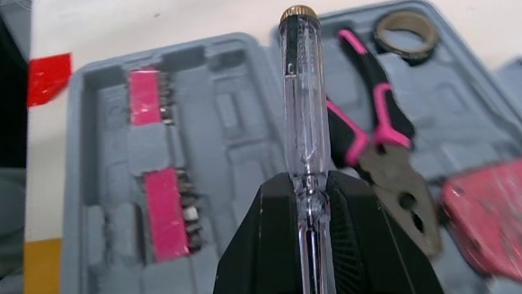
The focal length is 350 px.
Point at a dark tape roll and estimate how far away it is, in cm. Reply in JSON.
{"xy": [414, 22], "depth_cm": 23.8}
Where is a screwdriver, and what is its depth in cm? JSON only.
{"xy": [306, 140], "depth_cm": 10.0}
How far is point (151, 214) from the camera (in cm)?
17.0
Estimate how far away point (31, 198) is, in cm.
19.4
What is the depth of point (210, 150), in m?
0.195
